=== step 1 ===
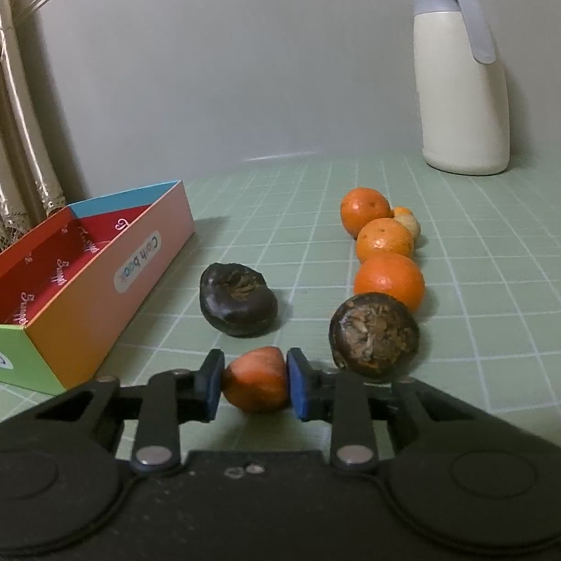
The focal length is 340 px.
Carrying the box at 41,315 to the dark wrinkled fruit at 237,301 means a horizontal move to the right in the frame.
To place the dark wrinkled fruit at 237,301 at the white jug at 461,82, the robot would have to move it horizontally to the right in the image.
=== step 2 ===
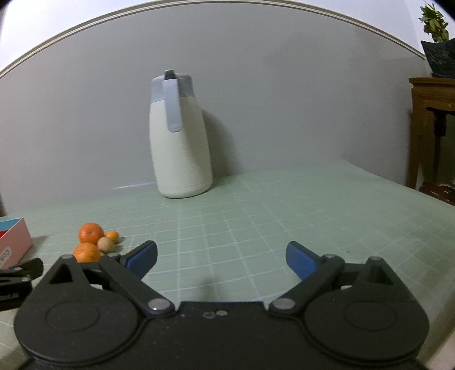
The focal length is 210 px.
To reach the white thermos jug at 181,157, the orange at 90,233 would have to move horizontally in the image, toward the right.
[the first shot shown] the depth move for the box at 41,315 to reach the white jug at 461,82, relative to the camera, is farther
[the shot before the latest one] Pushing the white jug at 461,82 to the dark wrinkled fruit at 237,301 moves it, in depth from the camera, closer
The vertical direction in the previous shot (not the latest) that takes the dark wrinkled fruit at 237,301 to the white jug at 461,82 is up.
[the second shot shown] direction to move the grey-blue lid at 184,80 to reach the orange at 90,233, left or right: left
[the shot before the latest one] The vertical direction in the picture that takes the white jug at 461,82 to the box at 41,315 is down.
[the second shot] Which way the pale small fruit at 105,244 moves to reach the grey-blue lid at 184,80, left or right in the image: right.
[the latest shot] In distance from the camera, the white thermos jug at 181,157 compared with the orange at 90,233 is farther.
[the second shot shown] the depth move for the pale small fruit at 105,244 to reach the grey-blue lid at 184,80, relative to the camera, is farther
